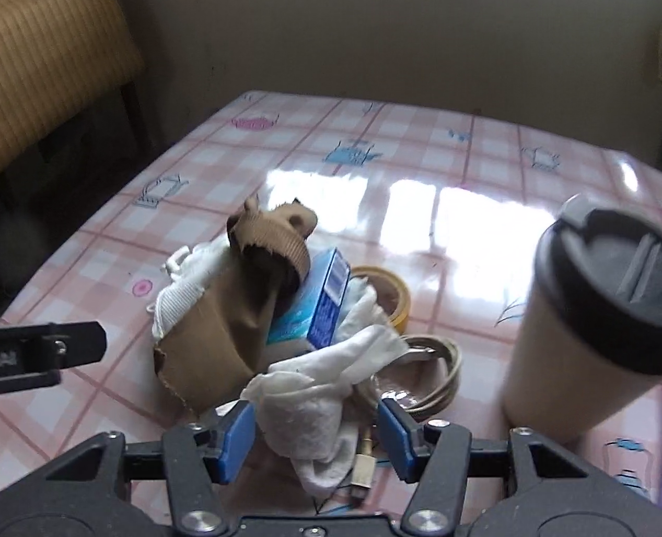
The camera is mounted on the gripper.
**Question:** Where along the depth axis is the spot at (201,390), counting from the camera, in m?
**Answer:** 0.175 m

**Question:** How far off is the spot at (419,129) from whoever took this picture, in m?
**Answer:** 0.466 m

**Question:** does the spot at (229,327) exceed 0.34 m in distance from the camera
**Answer:** no

**Question:** What's the distance from my viewpoint to the spot at (258,326), in m?
**Answer:** 0.196 m

**Question:** Quick one: depth of the spot at (491,90), in m?
**Answer:** 0.937 m

